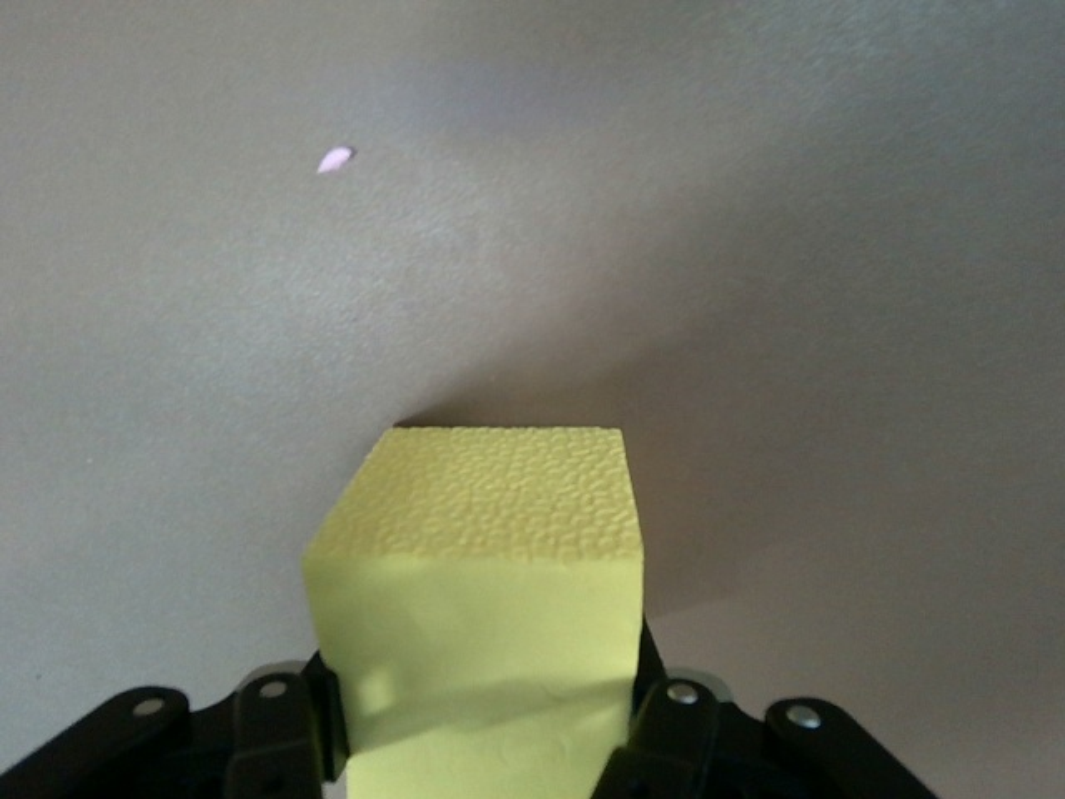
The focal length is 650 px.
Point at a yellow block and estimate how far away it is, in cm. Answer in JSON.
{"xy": [475, 565], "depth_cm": 11.2}
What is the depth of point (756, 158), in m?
0.141
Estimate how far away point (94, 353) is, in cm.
16.5
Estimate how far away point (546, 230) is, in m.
0.148
